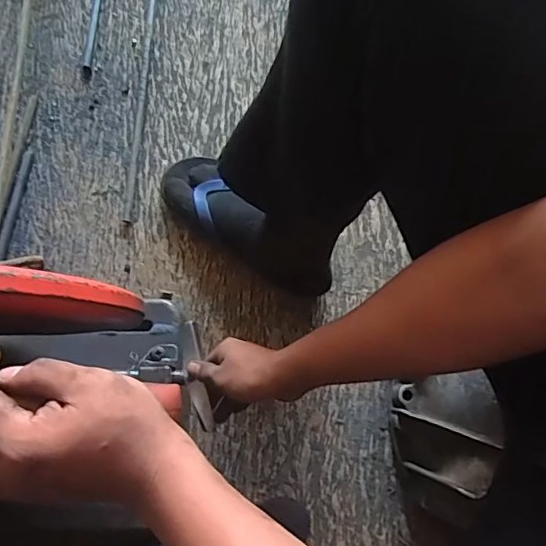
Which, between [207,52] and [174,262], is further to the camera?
[207,52]

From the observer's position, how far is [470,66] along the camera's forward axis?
372 mm

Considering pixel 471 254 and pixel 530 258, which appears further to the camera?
pixel 471 254

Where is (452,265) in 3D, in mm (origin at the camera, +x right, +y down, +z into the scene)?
(115, -5, 340)

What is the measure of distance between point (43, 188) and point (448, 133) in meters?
0.531

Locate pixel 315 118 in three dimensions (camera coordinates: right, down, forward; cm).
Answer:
(3.4, -12.8, 42.2)

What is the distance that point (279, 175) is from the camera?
18.64 inches

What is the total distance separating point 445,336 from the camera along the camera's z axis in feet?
1.165

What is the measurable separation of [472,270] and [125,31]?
0.650m

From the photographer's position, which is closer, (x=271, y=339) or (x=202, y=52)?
(x=271, y=339)

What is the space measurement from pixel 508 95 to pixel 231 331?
417mm

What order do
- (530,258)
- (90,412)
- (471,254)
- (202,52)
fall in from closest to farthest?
(90,412), (530,258), (471,254), (202,52)

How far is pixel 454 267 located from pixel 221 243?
0.370m

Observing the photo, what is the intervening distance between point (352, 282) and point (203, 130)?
0.987 ft

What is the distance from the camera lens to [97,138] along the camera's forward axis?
2.320 feet

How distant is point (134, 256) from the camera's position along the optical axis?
675 millimetres

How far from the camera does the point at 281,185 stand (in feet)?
1.589

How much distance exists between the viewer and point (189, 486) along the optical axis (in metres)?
0.263

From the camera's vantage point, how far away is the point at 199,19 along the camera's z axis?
0.761 m

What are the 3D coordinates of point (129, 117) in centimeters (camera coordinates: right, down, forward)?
(-20.7, -22.4, 71.7)

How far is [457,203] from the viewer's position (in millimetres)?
475

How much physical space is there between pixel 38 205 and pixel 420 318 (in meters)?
0.545

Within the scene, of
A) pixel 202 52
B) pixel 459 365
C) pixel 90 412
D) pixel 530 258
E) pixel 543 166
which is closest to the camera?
pixel 90 412
